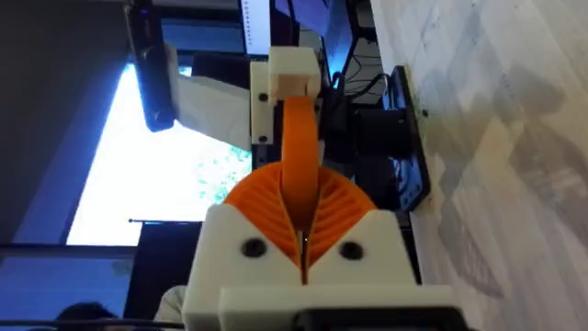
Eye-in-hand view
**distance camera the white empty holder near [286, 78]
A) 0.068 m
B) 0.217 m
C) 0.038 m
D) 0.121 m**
B

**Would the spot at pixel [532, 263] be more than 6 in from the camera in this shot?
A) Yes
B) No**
A

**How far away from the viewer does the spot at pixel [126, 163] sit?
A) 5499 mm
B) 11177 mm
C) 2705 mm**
C

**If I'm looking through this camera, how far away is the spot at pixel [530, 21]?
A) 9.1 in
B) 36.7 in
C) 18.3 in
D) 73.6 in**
A

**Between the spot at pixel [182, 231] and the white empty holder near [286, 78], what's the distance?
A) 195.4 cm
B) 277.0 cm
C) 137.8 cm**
A

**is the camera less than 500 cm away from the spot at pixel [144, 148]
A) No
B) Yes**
B

